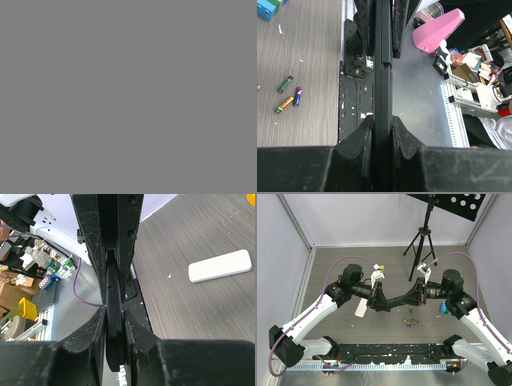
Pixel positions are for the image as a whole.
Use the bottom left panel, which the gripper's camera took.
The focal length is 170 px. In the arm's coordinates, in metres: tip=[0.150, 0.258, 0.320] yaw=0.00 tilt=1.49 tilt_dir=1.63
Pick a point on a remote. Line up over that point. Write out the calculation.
Remote: pixel (113, 298)
Spot straight below the gripper: (204, 366)
Offset right in the image ≈ 0.008 m, ignoring height (the point only appears left of the landing spot because of the viewpoint)
Offset up in the image ≈ 0.003 m
Image right, in the arm's axes = (cos(yaw), sin(yaw)) = (cos(0.00), sin(0.00)) = (1.000, 0.000)
Image up, in the arm's axes = (-sin(yaw), cos(yaw)) = (0.000, 1.000)
Move = offset right × image right + offset up × image up = 0.008 × (1.000, 0.000) + 0.003 × (0.000, 1.000) = (0.008, 0.003) m
New position = tip + move = (0.150, 0.258) + (0.008, 0.003) = (0.158, 0.261) m
Length of the move = √(0.008² + 0.003²) = 0.009 m
Lined up before moving (within 0.02 m)? 0.009 < 0.02, so yes
